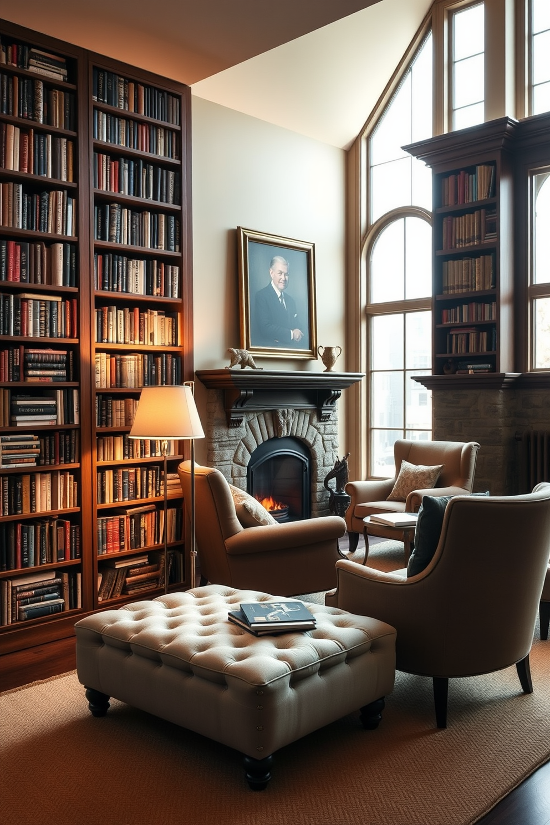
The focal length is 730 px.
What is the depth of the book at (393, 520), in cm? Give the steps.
Endpoints: (369, 519), (417, 519)
Real size ≈ 31.9 cm
Apparent size = 417 - 369 = 48 px
Depth = focal length * real size / apparent size = 730 * 31.9 / 48 = 485.1 cm
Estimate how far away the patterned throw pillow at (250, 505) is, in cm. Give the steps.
Endpoints: (229, 484), (269, 525)
Real size ≈ 34.1 cm
Apparent size = sqrt((269 - 229)^2 + (525 - 484)^2) = 57 px
Depth = focal length * real size / apparent size = 730 * 34.1 / 57 = 436.7 cm
